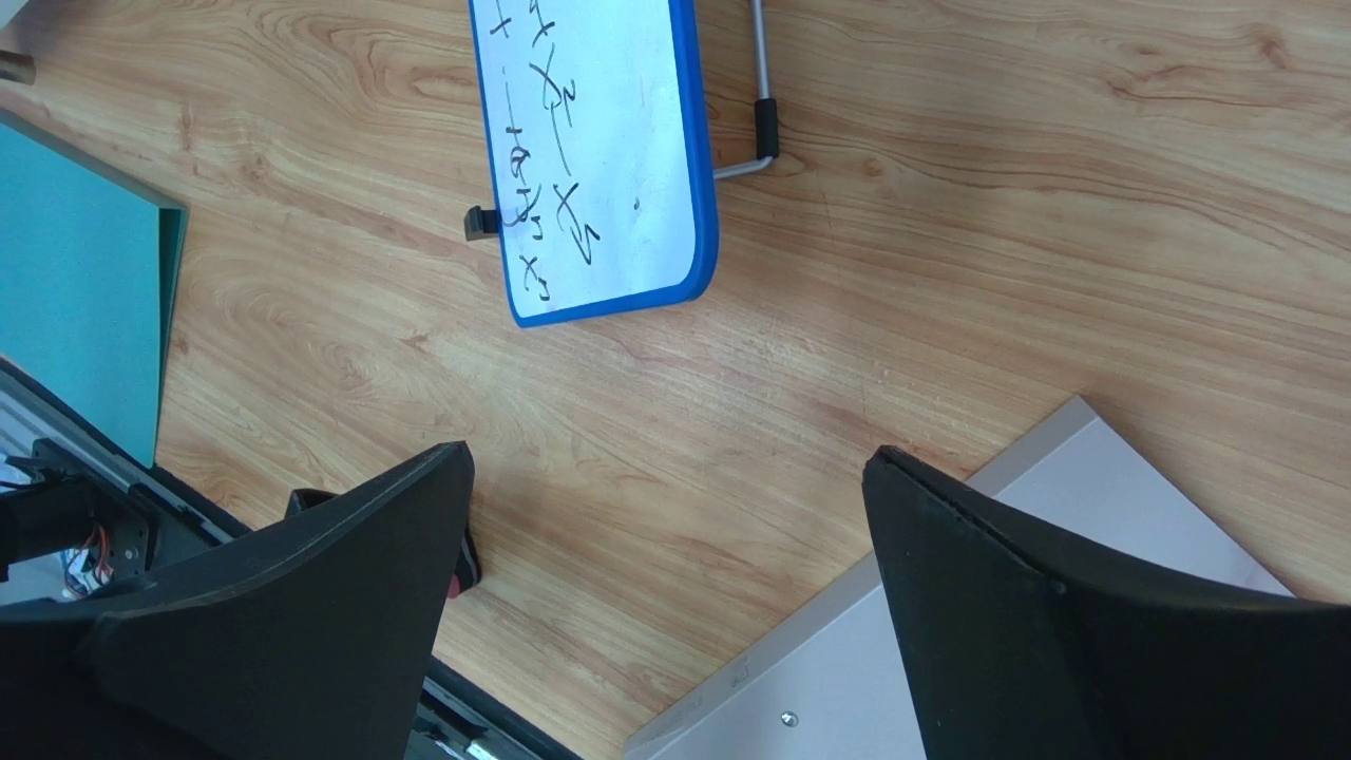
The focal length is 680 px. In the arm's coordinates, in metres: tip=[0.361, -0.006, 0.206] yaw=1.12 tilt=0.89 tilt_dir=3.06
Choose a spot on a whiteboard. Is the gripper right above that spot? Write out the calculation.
Whiteboard: pixel (584, 117)
Where the gripper would land: (833, 387)
Error right in the picture ~ -0.072 m
Error up in the picture ~ 0.106 m
Picture right, in the arm's axes = (cos(yaw), sin(yaw)) = (cos(1.12), sin(1.12)) = (0.436, 0.900)
Picture up, in the arm's axes = (-sin(yaw), cos(yaw)) = (-0.900, 0.436)
Move = error right * picture right + error up * picture up = -0.072 * (0.436, 0.900) + 0.106 * (-0.900, 0.436) = (-0.127, -0.019) m
New position = tip + move = (0.361, -0.006) + (-0.127, -0.019) = (0.234, -0.025) m
Length of the move = sqrt((-0.127)**2 + (-0.019)**2) = 0.128 m
Lined up (within 0.02 m)? 0.128 >= 0.02, so no
